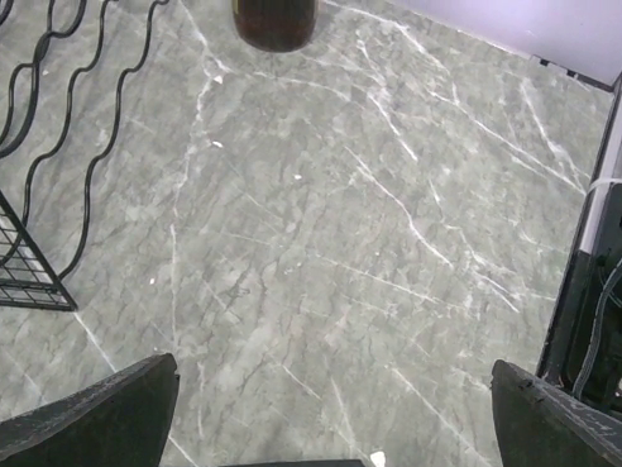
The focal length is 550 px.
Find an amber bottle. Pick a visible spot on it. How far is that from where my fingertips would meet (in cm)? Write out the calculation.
Where the fingertips would meet: at (332, 371), depth: about 14.9 cm
Amber bottle: at (291, 25), depth: about 46.9 cm
Forward = object depth - fingertip depth = 46.9 - 14.9 = 32.0 cm
Right of the fingertips: about -4.9 cm
Down from the fingertips: about -26.0 cm
Distance = sqrt(forward^2 + right^2 + down^2) = sqrt(32.0^2 + (-4.9)^2 + (-26.0)^2) = 41.5 cm
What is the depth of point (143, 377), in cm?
12.5
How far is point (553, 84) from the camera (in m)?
0.519
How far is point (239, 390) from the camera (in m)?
0.325
